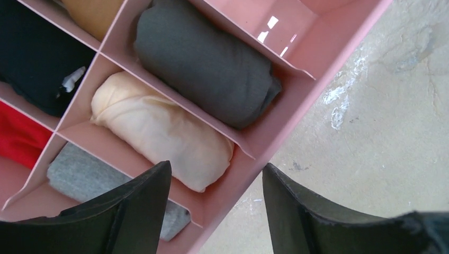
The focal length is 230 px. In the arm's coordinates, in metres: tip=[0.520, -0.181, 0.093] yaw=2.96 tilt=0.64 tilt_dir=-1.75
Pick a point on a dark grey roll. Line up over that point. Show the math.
Dark grey roll: pixel (205, 63)
Where the gripper would land: (217, 158)
Gap right in the image ~ -0.007 m
Gap up in the image ~ 0.065 m
Image right, in the arm's axes = (cos(yaw), sin(yaw)) = (cos(2.96), sin(2.96)) = (-0.984, 0.181)
Image up, in the arm's axes = (-sin(yaw), cos(yaw)) = (-0.181, -0.984)
Move = gap right * image right + gap up * image up = -0.007 * (-0.984, 0.181) + 0.065 * (-0.181, -0.984) = (-0.005, -0.065) m
Target = tip + move = (0.520, -0.181) + (-0.005, -0.065) = (0.515, -0.246) m
Distance to move = sqrt((-0.005)**2 + (-0.065)**2) = 0.065 m
Lined up before moving (within 0.02 m)? 0.065 >= 0.02, so no
